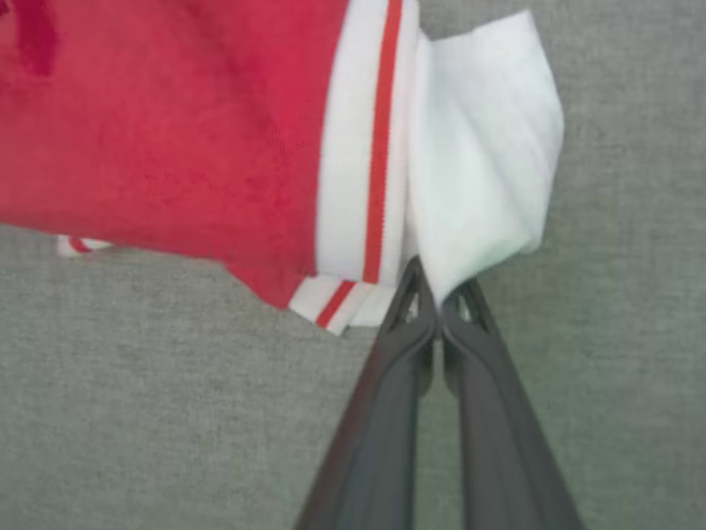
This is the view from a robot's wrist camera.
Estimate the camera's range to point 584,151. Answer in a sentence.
In camera coordinates, point 584,151 has a depth of 0.111 metres.
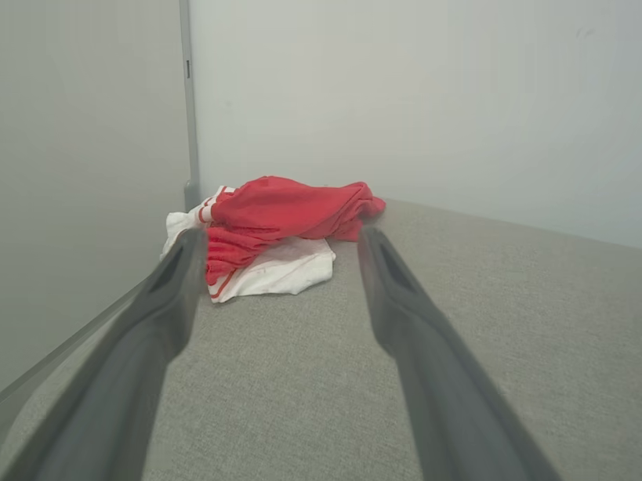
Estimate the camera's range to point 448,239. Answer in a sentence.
In camera coordinates, point 448,239 has a depth of 0.465 metres.
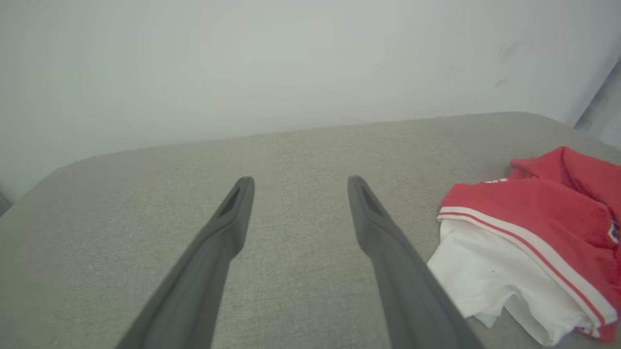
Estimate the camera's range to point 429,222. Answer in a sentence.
In camera coordinates, point 429,222 has a depth of 0.271 metres.
